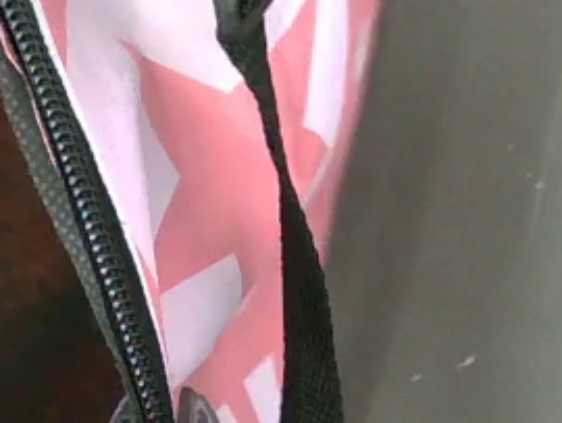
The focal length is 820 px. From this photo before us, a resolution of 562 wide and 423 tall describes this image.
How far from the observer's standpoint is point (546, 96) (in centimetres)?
29.7

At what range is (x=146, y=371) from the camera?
0.374 ft

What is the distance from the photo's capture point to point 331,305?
317 mm

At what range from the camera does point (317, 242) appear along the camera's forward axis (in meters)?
0.314

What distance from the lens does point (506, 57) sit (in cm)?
30.5

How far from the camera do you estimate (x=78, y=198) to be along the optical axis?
11.4 centimetres

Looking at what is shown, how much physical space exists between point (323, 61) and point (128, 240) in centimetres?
17.4

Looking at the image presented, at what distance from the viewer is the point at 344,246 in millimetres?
319

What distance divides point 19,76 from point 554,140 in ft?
0.724

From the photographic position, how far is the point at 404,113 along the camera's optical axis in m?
0.317

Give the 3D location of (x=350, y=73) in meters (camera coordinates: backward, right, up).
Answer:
(-0.307, 0.024, 0.049)

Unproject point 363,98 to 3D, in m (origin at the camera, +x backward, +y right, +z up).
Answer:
(-0.324, 0.031, 0.042)

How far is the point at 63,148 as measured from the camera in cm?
11.4

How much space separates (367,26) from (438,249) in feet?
0.286

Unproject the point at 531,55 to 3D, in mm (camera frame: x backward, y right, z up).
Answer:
(-301, 86, 53)
